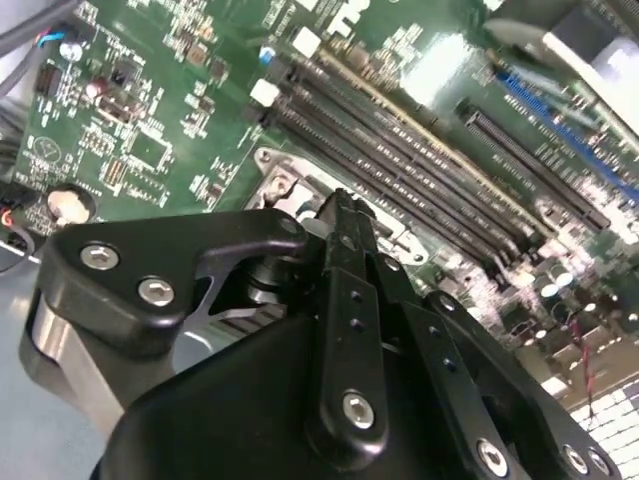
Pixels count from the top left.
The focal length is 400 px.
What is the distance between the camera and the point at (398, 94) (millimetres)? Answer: approximately 162 mm
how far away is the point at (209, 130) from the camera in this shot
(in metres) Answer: approximately 0.175 m
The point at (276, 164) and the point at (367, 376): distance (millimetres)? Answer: approximately 126 mm
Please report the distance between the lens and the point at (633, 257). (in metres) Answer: approximately 0.202 m
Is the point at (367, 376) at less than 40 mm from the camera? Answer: no
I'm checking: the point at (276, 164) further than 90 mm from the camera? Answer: yes
